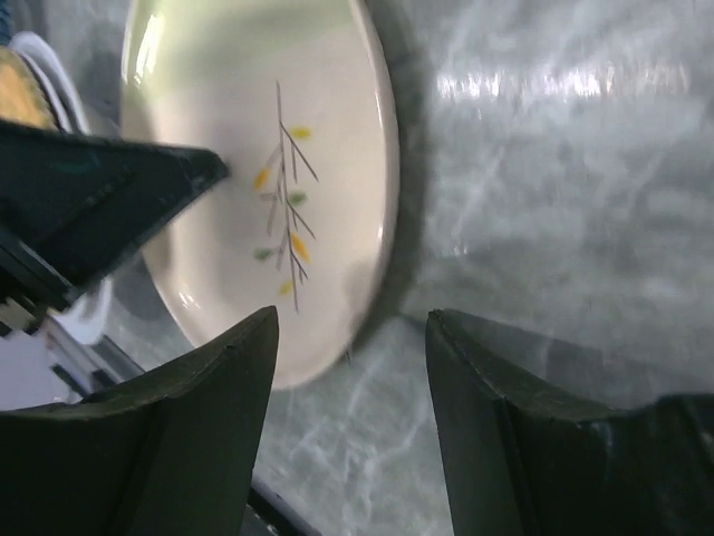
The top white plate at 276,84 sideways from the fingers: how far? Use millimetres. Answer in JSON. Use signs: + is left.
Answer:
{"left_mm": 32}
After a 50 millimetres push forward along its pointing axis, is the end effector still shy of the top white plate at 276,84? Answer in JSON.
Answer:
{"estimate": true}
